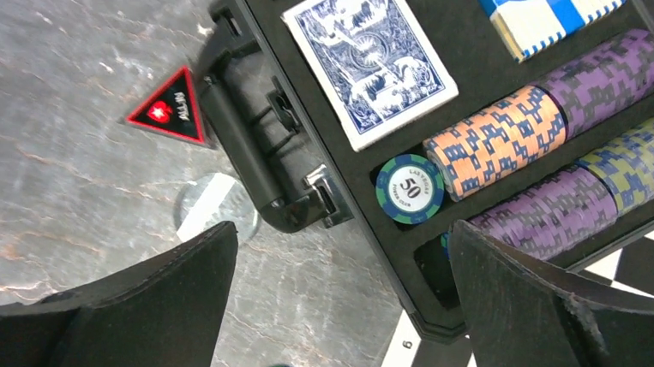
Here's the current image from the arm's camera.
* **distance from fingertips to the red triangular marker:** 18 cm
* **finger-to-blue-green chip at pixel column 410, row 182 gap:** 8 cm
